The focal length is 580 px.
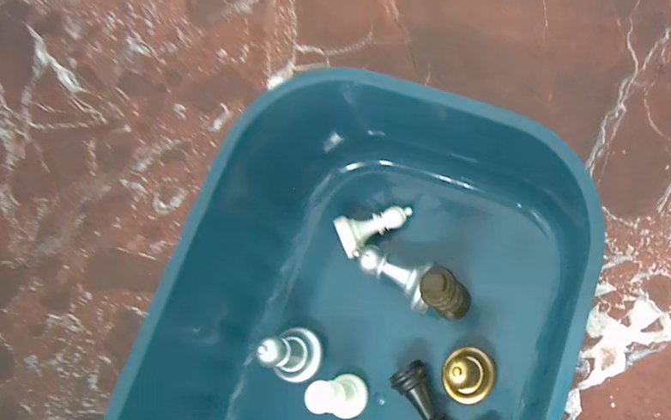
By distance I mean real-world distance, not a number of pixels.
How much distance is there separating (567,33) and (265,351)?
0.711 feet

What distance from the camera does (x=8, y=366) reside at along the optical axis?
35.9 cm

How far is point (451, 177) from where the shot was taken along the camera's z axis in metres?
0.293

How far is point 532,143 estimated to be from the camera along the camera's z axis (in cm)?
22.7

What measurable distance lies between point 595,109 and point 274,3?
0.195 meters

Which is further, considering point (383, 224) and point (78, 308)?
point (78, 308)

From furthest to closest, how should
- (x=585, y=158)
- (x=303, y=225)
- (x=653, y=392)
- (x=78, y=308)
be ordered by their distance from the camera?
(x=78, y=308), (x=303, y=225), (x=585, y=158), (x=653, y=392)

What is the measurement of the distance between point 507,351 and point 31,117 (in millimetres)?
301

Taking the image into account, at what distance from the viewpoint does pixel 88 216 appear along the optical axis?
36.8 centimetres

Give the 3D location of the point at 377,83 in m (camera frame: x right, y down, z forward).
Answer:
(0.020, -0.049, 0.253)

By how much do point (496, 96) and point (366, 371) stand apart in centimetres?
15.0

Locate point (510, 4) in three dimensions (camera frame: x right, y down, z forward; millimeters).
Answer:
(97, -107, 317)

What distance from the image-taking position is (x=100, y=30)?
402mm

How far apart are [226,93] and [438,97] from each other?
157mm

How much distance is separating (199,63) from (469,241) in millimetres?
188

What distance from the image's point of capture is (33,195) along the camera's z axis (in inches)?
15.13

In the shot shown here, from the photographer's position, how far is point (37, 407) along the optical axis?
0.346 m

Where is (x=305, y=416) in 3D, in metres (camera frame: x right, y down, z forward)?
(-0.013, 0.094, 0.291)

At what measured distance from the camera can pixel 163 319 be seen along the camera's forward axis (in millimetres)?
260

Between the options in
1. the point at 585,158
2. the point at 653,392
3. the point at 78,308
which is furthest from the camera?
the point at 78,308

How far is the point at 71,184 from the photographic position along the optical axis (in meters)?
0.378

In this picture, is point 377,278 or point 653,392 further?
point 377,278

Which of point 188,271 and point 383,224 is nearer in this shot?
point 188,271
